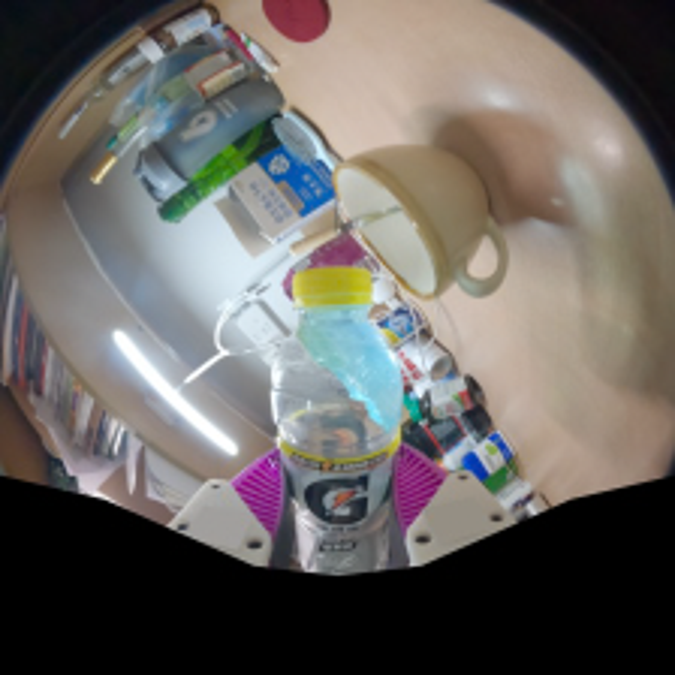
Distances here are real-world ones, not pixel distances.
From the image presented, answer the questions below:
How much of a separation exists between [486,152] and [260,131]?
0.370m

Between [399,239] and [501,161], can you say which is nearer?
[501,161]

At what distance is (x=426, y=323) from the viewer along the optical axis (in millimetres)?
440

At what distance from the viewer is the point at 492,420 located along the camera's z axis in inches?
15.78

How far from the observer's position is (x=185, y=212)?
35.2 centimetres

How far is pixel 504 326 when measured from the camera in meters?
0.214

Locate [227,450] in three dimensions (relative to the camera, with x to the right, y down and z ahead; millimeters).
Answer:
(-202, 207, 414)

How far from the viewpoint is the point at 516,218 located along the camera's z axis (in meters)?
0.120

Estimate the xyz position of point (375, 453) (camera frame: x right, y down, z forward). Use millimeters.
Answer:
(14, 47, 97)

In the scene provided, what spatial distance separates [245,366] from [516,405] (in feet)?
2.129

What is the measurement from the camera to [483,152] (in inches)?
4.08

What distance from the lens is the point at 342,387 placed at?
95 mm

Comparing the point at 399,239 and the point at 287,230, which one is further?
the point at 287,230

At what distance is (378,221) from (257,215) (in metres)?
0.230

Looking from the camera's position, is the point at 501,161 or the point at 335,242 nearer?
the point at 501,161

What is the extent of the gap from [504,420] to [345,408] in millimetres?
379

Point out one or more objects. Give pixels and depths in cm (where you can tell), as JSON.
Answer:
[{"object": "clear plastic bottle", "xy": [332, 408]}, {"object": "beige mug", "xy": [432, 206], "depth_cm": 9.9}, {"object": "pale tabletop", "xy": [152, 287], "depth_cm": 55.4}]

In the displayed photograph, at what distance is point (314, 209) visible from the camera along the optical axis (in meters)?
0.338
